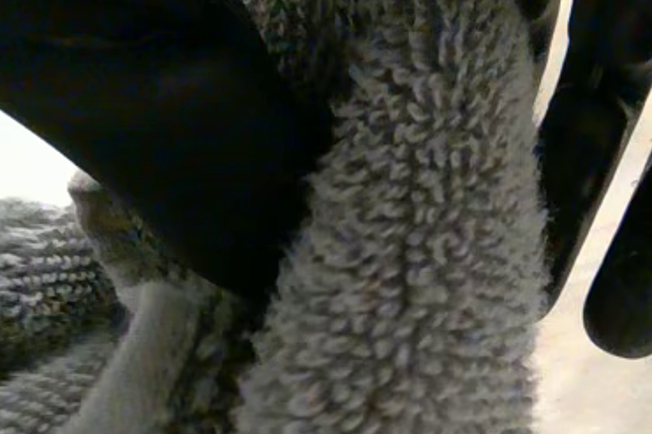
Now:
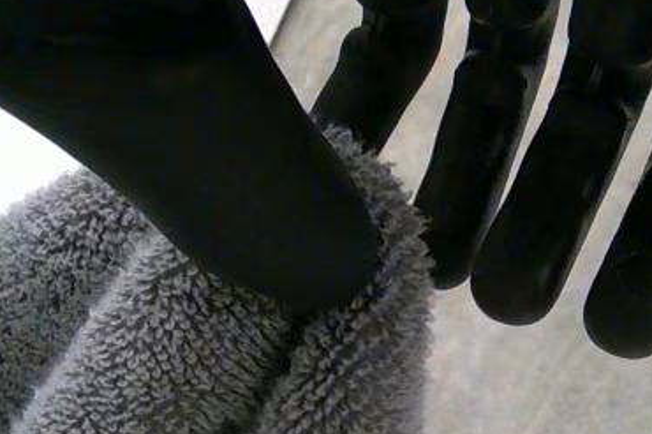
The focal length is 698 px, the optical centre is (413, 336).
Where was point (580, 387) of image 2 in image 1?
out of view
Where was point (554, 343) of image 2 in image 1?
out of view
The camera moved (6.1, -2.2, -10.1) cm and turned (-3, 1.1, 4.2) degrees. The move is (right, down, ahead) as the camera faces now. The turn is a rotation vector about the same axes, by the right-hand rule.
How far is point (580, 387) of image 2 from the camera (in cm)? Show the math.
Same point in image 1: out of view, so can't triangulate
Depth by eye ≈ 68.4 cm
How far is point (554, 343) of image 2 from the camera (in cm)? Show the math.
Same point in image 1: out of view, so can't triangulate
Depth by eye ≈ 70.1 cm
